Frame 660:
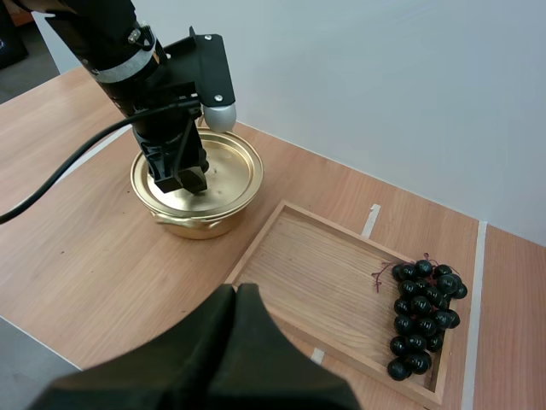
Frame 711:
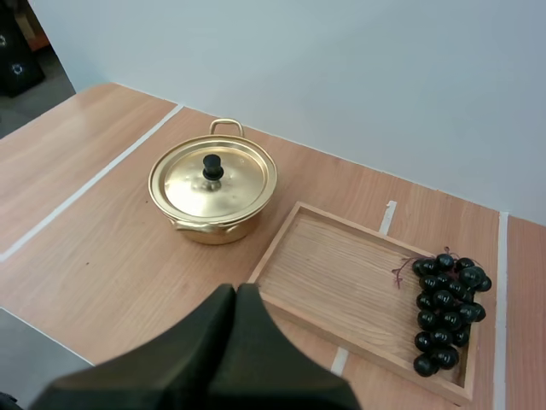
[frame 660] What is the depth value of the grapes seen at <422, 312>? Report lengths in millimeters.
361 millimetres

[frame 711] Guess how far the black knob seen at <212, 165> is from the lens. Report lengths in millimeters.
424 millimetres

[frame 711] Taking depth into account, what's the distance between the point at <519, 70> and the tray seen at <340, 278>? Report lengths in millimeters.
323 millimetres

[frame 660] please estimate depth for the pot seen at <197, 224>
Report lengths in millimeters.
391 millimetres

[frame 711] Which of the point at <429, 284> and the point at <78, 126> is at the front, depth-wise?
the point at <429, 284>

